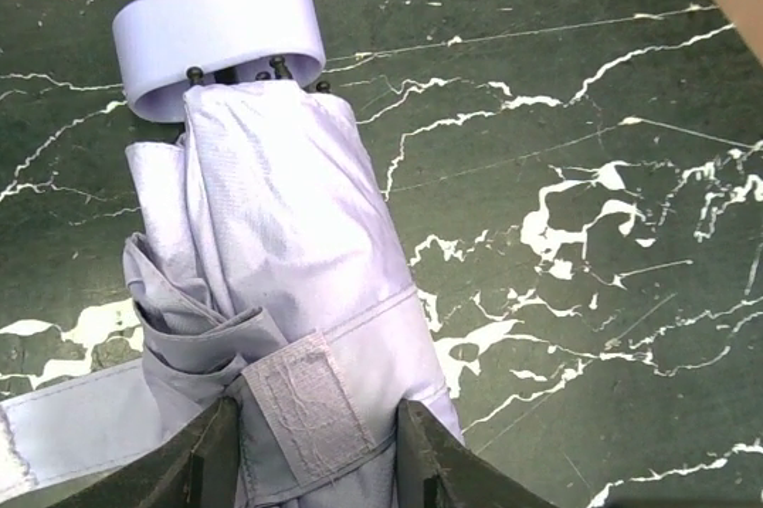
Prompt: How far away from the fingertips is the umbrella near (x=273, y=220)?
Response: It measures 47 millimetres.

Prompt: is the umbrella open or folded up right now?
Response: The umbrella is folded up.

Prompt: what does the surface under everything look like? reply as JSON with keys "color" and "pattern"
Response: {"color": "dark green", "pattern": "white marble-like veins"}

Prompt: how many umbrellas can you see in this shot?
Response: Just one

